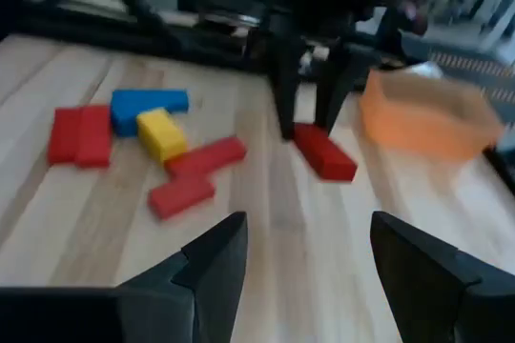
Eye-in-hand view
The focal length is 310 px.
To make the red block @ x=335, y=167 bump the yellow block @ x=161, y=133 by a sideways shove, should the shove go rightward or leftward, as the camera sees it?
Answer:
leftward
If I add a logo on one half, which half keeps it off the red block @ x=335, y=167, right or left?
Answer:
left
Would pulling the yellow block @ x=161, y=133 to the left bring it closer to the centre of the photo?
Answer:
no
